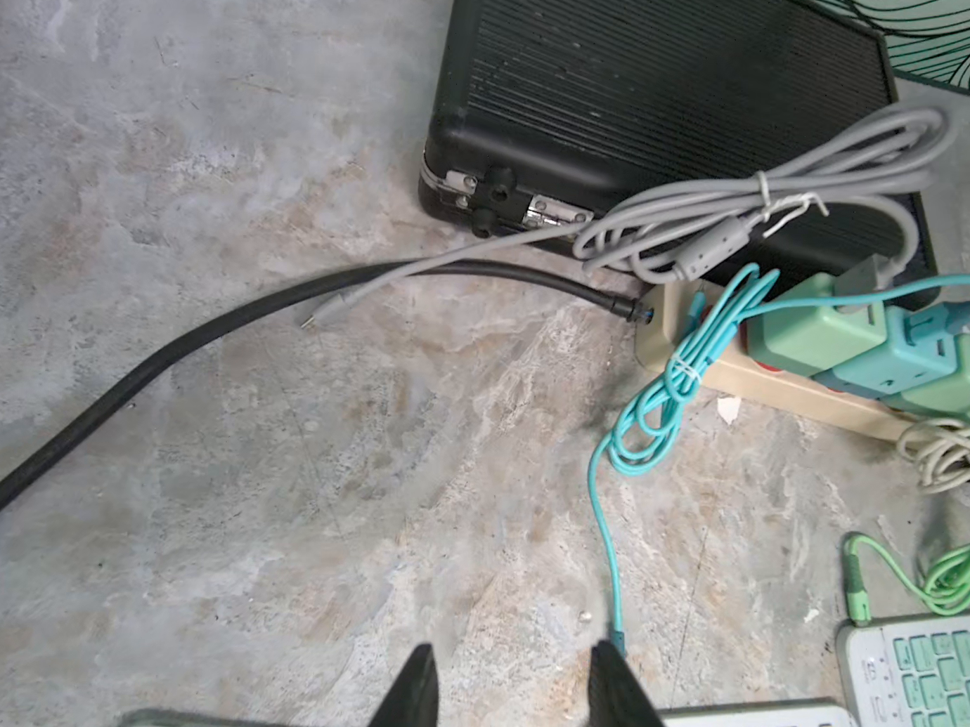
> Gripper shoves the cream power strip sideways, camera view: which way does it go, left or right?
right
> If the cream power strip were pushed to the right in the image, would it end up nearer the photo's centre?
no
